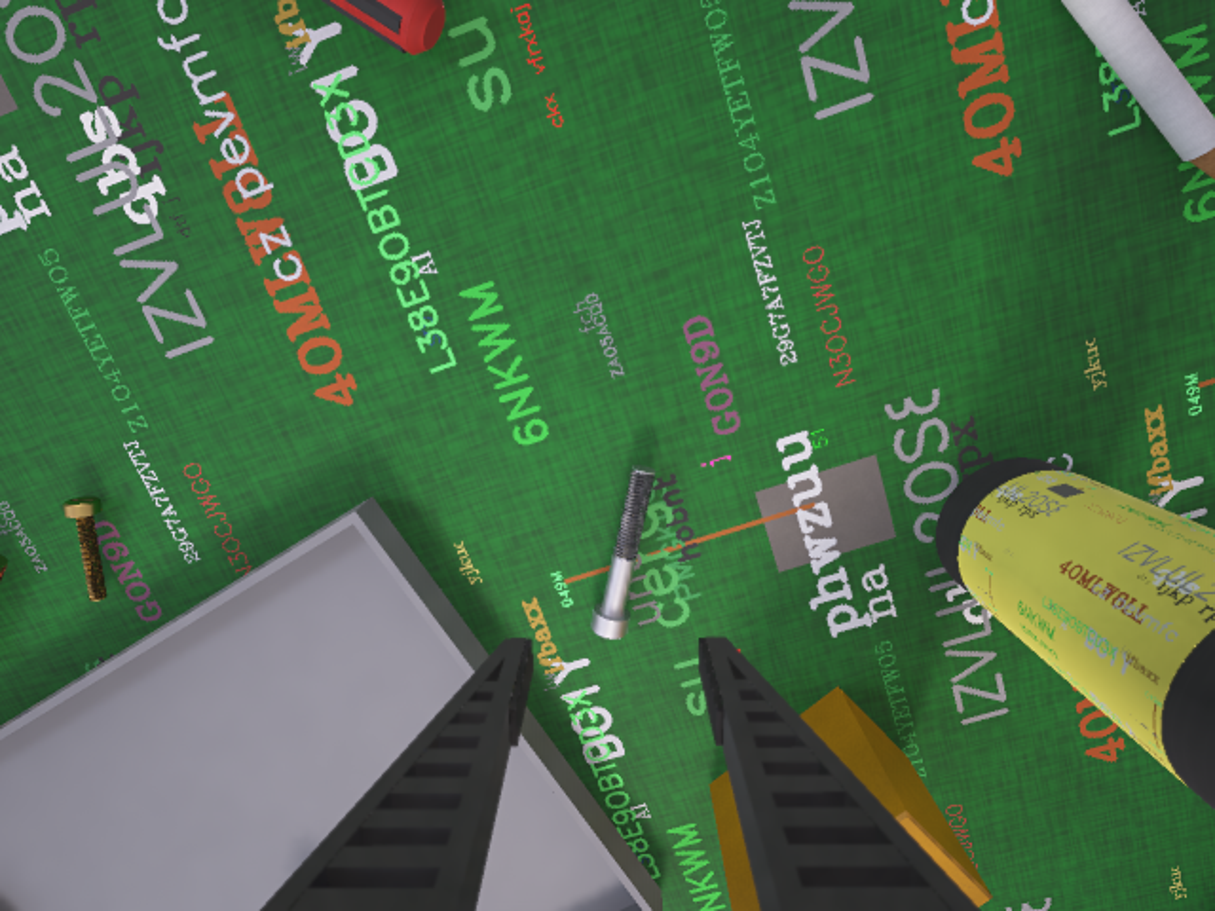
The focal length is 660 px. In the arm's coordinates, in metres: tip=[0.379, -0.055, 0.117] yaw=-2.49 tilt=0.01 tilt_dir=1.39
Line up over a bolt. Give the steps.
Bolt: pixel (623, 557)
Going straight down, the gripper lands at: (616, 509)
Gap right in the image ≈ 0.002 m
Gap up in the image ≈ -0.012 m
Image right, in the arm's axes = (cos(yaw), sin(yaw)) = (cos(-2.49), sin(-2.49)) = (-0.795, -0.606)
Image up, in the arm's axes = (-sin(yaw), cos(yaw)) = (0.606, -0.795)
Move = gap right · image right + gap up · image up = 0.002 · (-0.795, -0.606) + (-0.012) · (0.606, -0.795) = (-0.009, 0.008) m
Goal = tip + move = (0.379, -0.055) + (-0.009, 0.008) = (0.370, -0.047) m
Distance to move = √((-0.009)² + 0.008²) = 0.012 m
Lined up to begin with (within 0.02 m)? 0.012 < 0.02, so yes
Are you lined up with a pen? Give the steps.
Pen: pixel (1149, 76)
Going straight down, the gripper lands at: (616, 509)
Gap right in the image ≈ 0.140 m
Gap up in the image ≈ 0.122 m
Image right, in the arm's axes = (cos(yaw), sin(yaw)) = (cos(-2.49), sin(-2.49)) = (-0.795, -0.606)
Image up, in the arm's axes = (-sin(yaw), cos(yaw)) = (0.606, -0.795)
Move = gap right · image right + gap up · image up = 0.140 · (-0.795, -0.606) + 0.122 · (0.606, -0.795) = (-0.037, -0.182) m
Goal = tip + move = (0.379, -0.055) + (-0.037, -0.182) = (0.342, -0.237) m
Distance to move = √((-0.037)² + (-0.182)²) = 0.186 m
Lined up (within 0.02 m)? 0.186 ≥ 0.02, so no
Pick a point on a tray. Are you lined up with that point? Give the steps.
Tray: pixel (278, 748)
Going straight down, the gripper lands at: (616, 509)
Gap right in the image ≈ -0.122 m
Gap up in the image ≈ -0.088 m
Image right, in the arm's axes = (cos(yaw), sin(yaw)) = (cos(-2.49), sin(-2.49)) = (-0.795, -0.606)
Image up, in the arm's axes = (-sin(yaw), cos(yaw)) = (0.606, -0.795)
Move = gap right · image right + gap up · image up = -0.122 · (-0.795, -0.606) + (-0.088) · (0.606, -0.795) = (0.044, 0.144) m
Goal = tip + move = (0.379, -0.055) + (0.044, 0.144) = (0.423, 0.089) m
Distance to move = √(0.044² + 0.144²) = 0.151 m
Lined up (within 0.02 m)? 0.151 ≥ 0.02, so no
